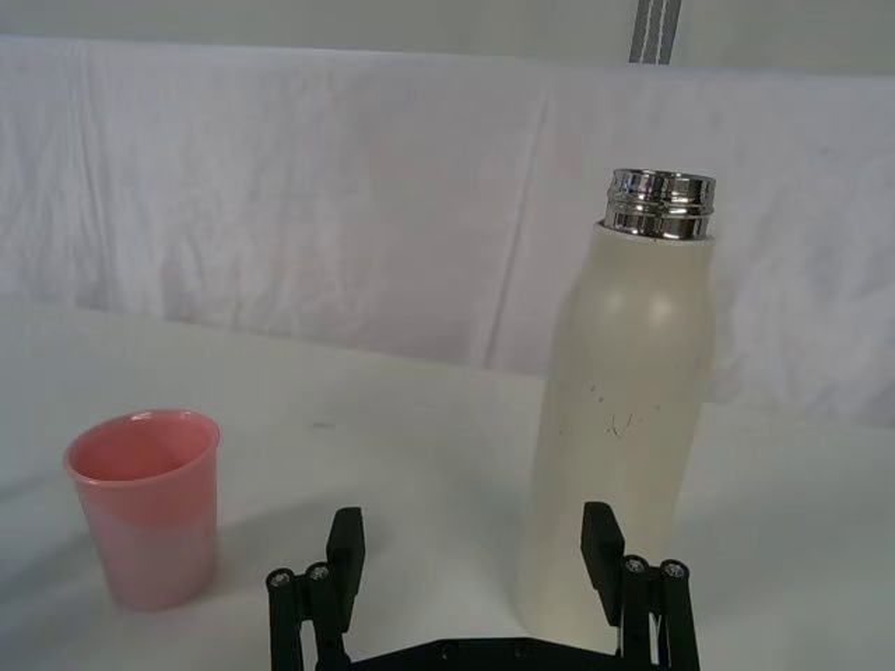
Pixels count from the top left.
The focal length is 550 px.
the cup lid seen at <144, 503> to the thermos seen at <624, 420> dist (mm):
214
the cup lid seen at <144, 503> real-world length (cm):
10
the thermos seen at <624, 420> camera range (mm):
218
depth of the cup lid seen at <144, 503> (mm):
247
